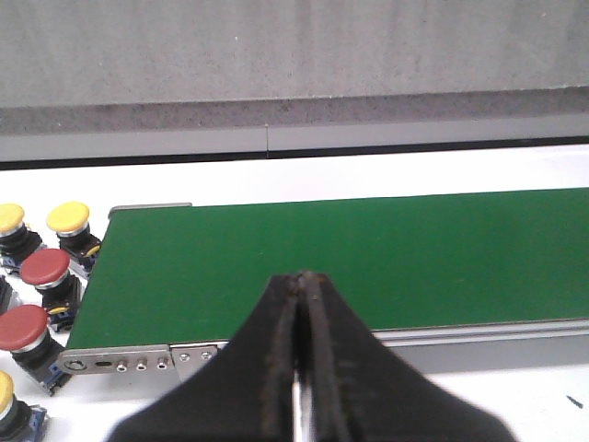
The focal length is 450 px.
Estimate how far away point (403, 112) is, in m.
0.572
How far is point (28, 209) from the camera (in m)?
0.535
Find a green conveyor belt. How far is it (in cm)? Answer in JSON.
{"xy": [180, 275], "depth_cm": 38.0}
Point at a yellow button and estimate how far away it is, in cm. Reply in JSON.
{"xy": [68, 216], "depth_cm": 42.5}
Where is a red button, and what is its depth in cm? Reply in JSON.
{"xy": [23, 322], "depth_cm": 33.9}
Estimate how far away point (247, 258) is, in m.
0.393
